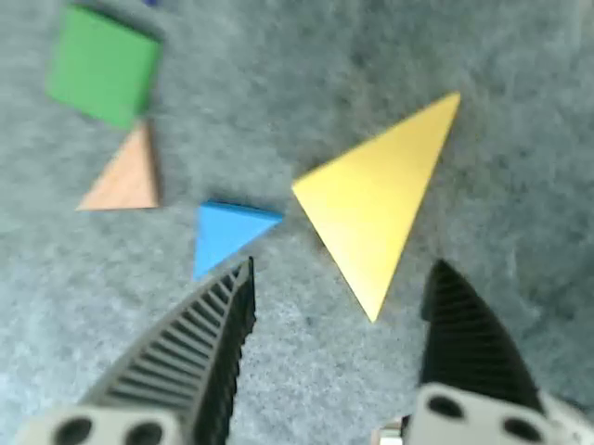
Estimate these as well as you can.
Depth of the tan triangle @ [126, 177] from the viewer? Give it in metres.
0.159 m.
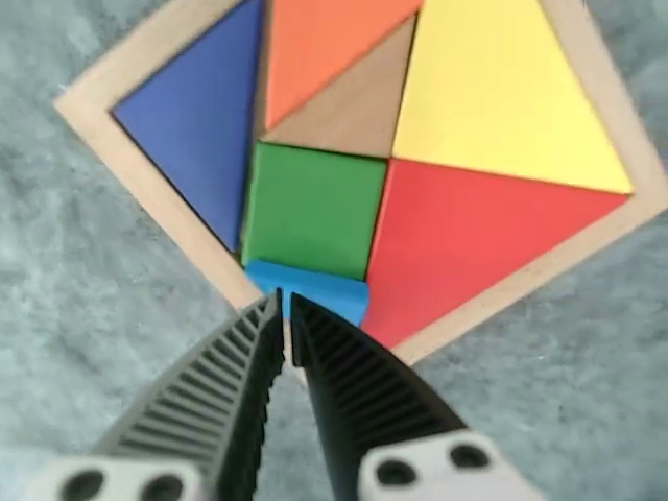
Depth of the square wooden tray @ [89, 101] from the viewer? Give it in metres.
0.122 m.
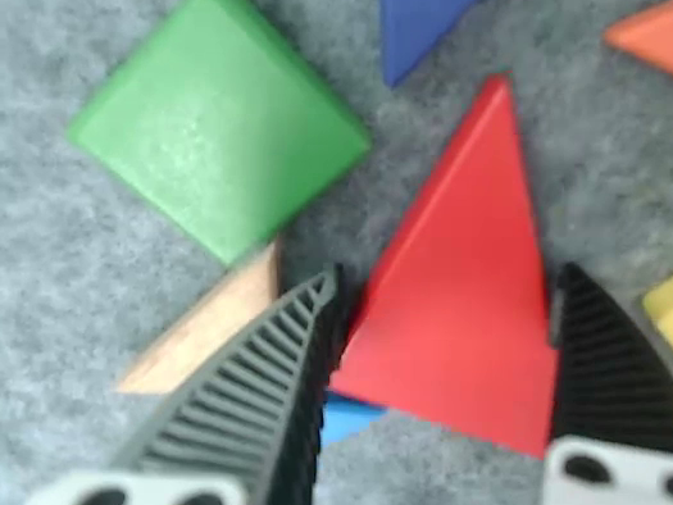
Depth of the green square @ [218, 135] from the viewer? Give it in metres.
0.093 m.
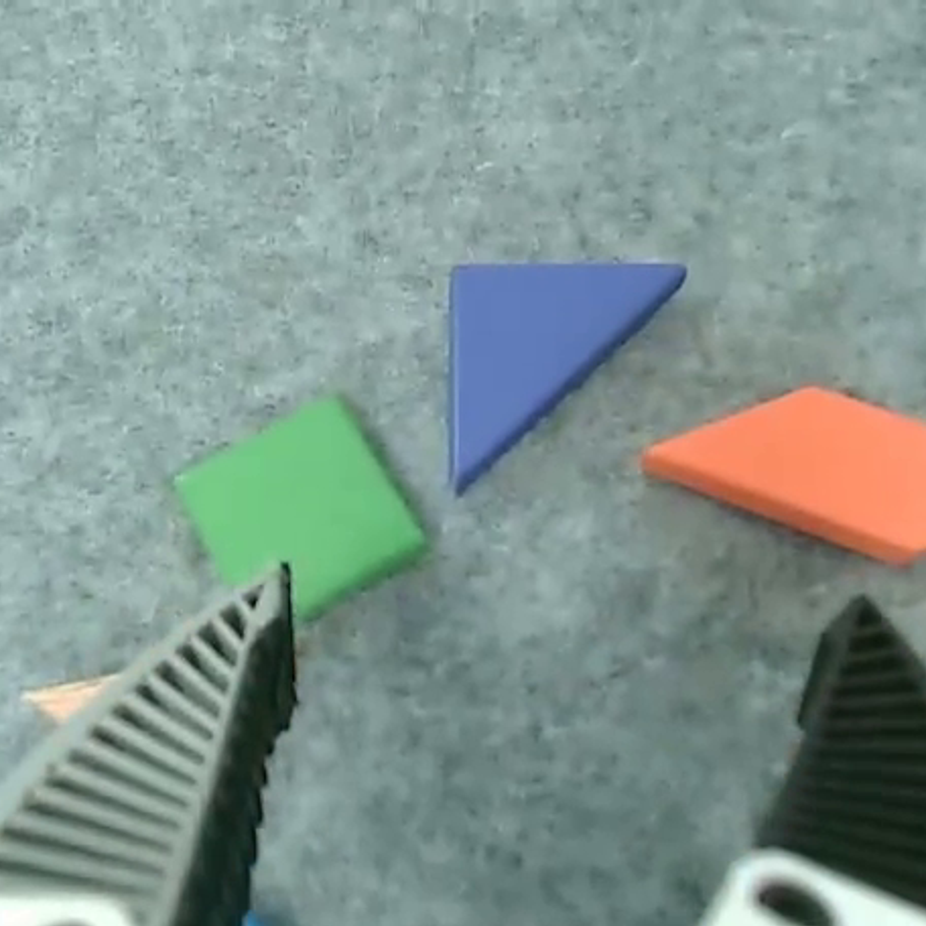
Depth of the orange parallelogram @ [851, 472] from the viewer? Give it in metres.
0.154 m.
